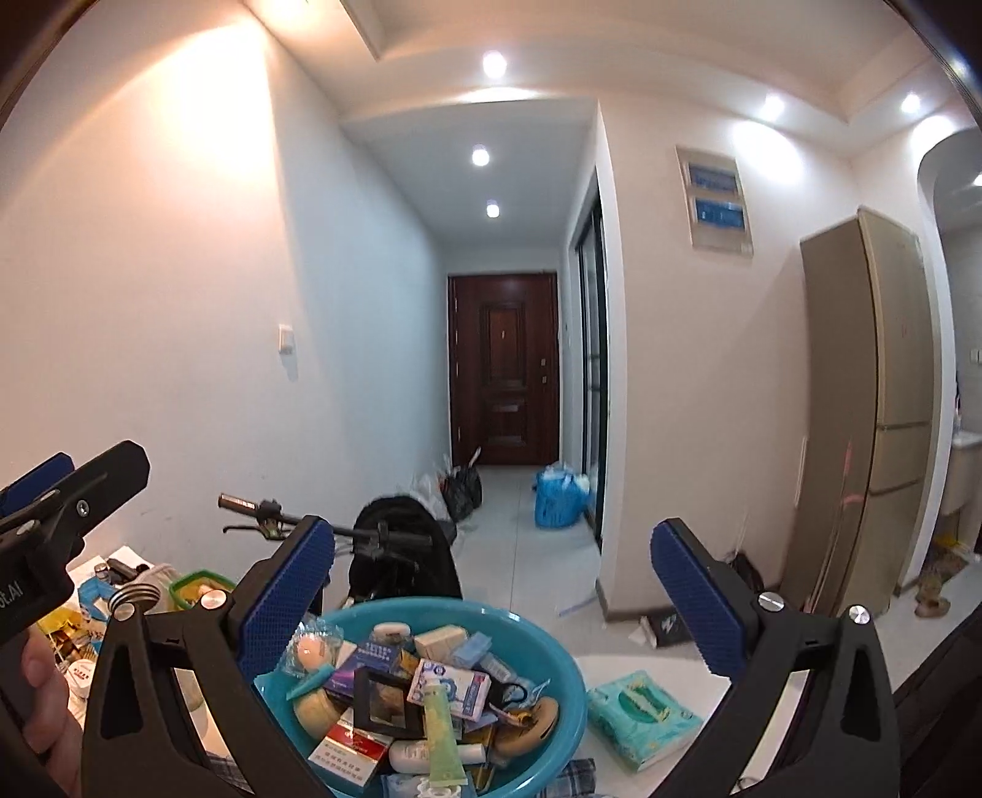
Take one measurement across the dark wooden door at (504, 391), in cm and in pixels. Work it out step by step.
Real span: about 209.8 cm
Opposite edges: (502, 272), (506, 465)
Span in pixels = sqrt((506 - 502)^2 + (465 - 272)^2) = 193 px
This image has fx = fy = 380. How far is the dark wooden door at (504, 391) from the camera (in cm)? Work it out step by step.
Distance from the camera = focal length * real span / span in pixels = 380 * 209.8 / 193 = 413.1 cm
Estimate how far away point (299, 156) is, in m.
1.122
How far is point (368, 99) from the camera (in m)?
1.273
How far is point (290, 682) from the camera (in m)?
0.285
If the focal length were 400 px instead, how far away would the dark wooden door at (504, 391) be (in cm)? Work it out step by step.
Distance from the camera = focal length * real span / span in pixels = 400 * 209.8 / 193 = 434.8 cm
